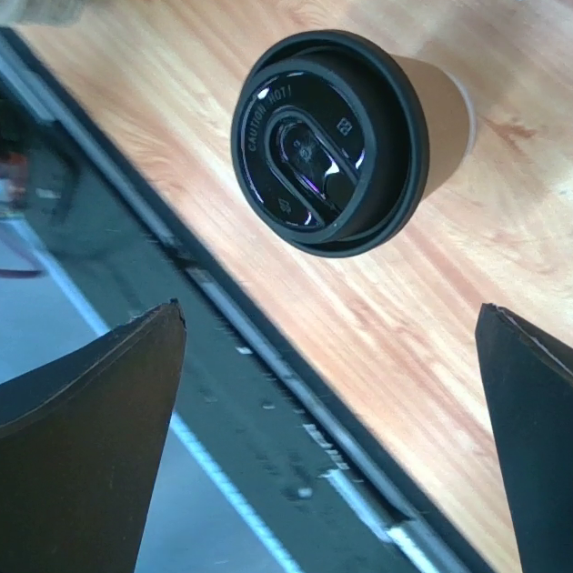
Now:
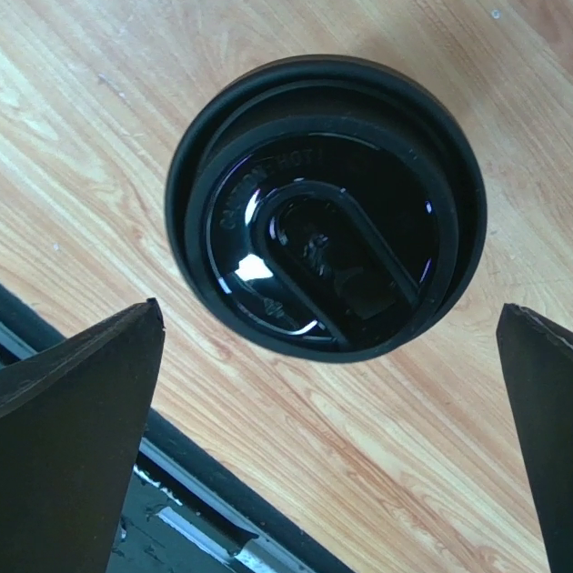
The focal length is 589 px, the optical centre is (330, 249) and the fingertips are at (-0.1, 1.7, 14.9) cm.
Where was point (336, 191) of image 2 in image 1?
[300, 112]
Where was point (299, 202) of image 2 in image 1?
[288, 126]
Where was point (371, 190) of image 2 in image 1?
[321, 109]
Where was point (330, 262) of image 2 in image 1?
[316, 168]
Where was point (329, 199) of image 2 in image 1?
[300, 119]
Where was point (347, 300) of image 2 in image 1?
[328, 197]
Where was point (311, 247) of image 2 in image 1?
[300, 157]
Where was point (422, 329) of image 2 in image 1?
[389, 230]
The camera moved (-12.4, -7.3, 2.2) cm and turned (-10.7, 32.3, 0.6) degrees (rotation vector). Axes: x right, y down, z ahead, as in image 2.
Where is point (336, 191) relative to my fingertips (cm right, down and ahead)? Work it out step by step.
Match in image 1: (300, 112)
Lens distortion: small
With the camera's turn undone = (300, 112) rotated by (10.7, -32.3, -0.6) degrees = (-108, -60)
Parallax in x = -108 - 336 = -444 px
Pixels from centre = -108 - 330 = -438 px
Depth = (focal length × move right - pixels from centre × move ahead) / parallax = (589 × (-12.4) - (-438) × 2.2) / (-444) = (-7303.6 - (-963.6)) / (-444) = -6340 / (-444) = 14.3 cm
Right of the camera = (x - centre x) × depth / focal length = (336 - 330) × 14.3 / 589 = 0.1 cm
Down from the camera = (y - centre y) × depth / focal length = (191 - 249) × 14.3 / 589 = -1.4 cm
Offset = (right, down, depth) - fingertips = (0.1, -1.4, 14.3) - (-0.1, 1.7, 14.9) = (0.2, -3.1, -0.6) cm
If I closed now, would that point be between the fingertips? no
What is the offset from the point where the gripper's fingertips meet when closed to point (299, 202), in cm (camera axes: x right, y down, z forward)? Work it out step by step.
Match in image 1: (288, 126)
Lens distortion: small
With the camera's turn undone = (288, 126) rotated by (10.7, -32.3, -0.6) degrees = (-126, -43)
Parallax in x = -126 - 299 = -425 px
Pixels from centre = -126 - 330 = -456 px
Depth = (focal length × move right - pixels from centre × move ahead) / parallax = (589 × (-12.4) - (-456) × 2.2) / (-425) = (-7303.6 - (-1003.2)) / (-425) = -6300.4 / (-425) = 14.8 cm
Right of the camera = (x - centre x) × depth / focal length = (299 - 330) × 14.8 / 589 = -0.8 cm
Down from the camera = (y - centre y) × depth / focal length = (202 - 249) × 14.8 / 589 = -1.2 cm
Offset = (right, down, depth) - fingertips = (-0.8, -1.2, 14.8) - (-0.1, 1.7, 14.9) = (-0.7, -2.9, -0.1) cm
If I closed now, would that point be between the fingertips? no
